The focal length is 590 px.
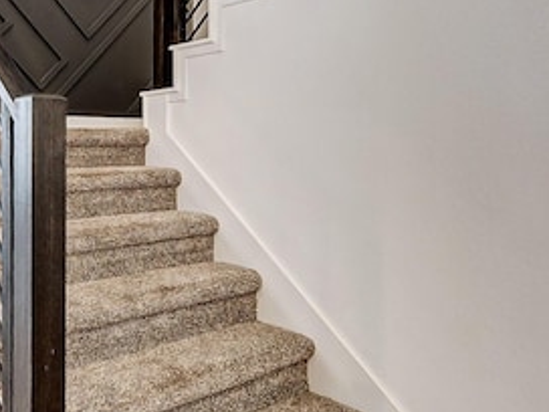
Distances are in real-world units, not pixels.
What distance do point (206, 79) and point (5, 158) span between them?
1372 mm

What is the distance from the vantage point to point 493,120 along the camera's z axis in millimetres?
1681

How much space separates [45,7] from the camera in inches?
123

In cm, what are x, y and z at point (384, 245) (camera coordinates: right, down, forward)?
(31, 11, 191)

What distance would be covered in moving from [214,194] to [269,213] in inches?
11.0

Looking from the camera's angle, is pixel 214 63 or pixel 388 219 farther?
pixel 214 63

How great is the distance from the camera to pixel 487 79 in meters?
1.68

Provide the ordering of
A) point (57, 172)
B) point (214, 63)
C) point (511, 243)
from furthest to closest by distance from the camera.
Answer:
point (214, 63) > point (511, 243) > point (57, 172)

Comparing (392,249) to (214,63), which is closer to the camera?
(392,249)

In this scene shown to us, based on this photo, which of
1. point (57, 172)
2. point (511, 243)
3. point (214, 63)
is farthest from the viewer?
point (214, 63)

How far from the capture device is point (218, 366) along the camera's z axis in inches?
72.2

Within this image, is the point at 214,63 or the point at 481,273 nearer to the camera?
the point at 481,273

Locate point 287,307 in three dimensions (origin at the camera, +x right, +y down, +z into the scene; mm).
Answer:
(28, 354, 2180)

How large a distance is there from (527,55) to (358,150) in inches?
21.0

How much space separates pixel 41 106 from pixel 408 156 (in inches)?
44.6

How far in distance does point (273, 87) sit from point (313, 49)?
0.71 ft

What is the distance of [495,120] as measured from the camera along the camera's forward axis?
168cm

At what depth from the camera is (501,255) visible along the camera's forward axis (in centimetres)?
170

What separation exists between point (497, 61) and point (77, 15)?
2494 mm

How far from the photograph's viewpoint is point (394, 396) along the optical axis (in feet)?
6.31

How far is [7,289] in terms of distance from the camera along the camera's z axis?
3.81ft

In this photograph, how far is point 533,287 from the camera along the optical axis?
165 cm

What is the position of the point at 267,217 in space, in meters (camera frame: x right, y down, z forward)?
(-0.04, 0.04, 2.23)
